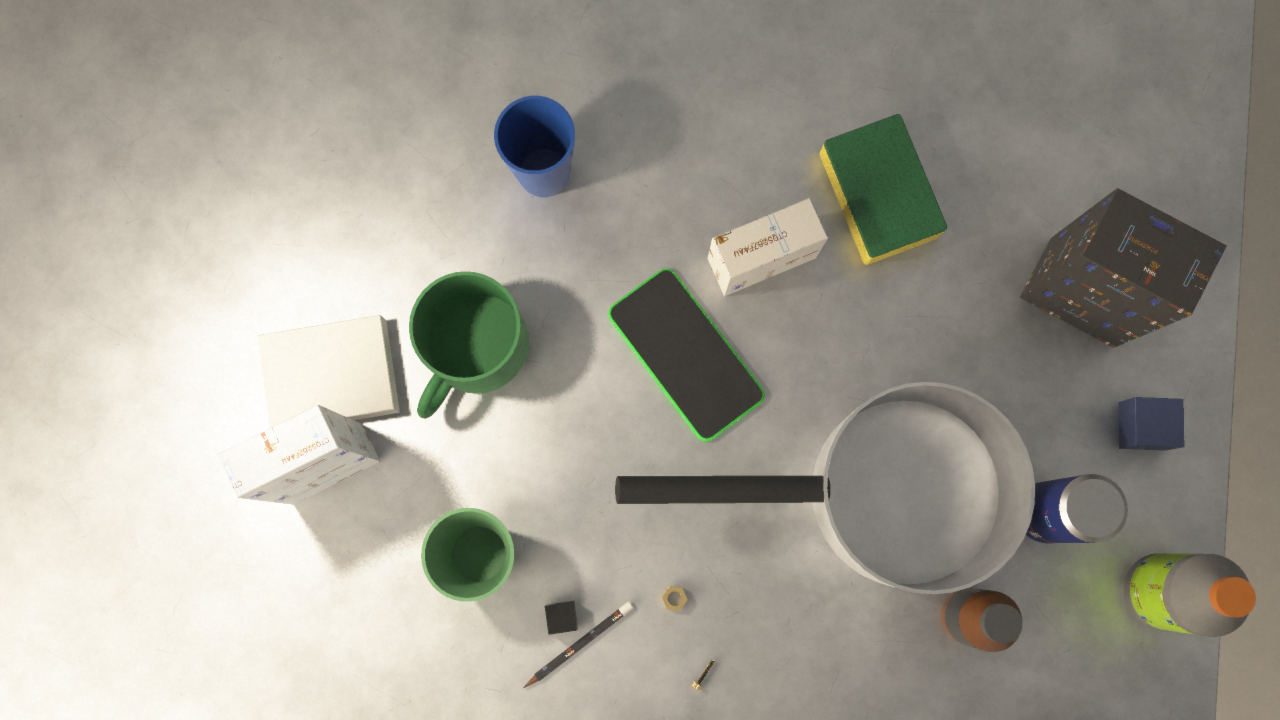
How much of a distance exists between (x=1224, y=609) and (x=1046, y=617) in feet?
0.575

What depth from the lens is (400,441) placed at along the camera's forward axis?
119.7 cm

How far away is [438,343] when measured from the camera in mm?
1204

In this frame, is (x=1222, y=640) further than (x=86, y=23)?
Yes

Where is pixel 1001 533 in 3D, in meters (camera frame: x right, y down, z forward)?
(0.304, 0.146, 1.147)

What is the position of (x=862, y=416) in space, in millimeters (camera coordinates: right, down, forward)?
(195, 49, 1196)

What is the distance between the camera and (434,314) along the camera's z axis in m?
1.198

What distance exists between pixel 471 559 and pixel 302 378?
0.213 meters

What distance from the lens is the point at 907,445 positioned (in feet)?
3.911

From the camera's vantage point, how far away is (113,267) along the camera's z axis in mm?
1218

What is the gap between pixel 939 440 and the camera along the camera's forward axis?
1193 millimetres

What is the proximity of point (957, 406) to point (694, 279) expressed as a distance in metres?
0.254

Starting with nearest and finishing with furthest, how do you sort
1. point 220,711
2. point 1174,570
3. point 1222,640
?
1. point 1174,570
2. point 220,711
3. point 1222,640

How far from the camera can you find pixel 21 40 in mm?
1246

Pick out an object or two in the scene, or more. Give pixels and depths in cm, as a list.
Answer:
- box (766,246): 113.6 cm
- phone (686,354): 119.9 cm

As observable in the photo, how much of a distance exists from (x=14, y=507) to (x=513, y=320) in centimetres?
46.3

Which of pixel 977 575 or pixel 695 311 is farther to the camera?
pixel 695 311

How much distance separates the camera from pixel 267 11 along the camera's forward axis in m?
1.250
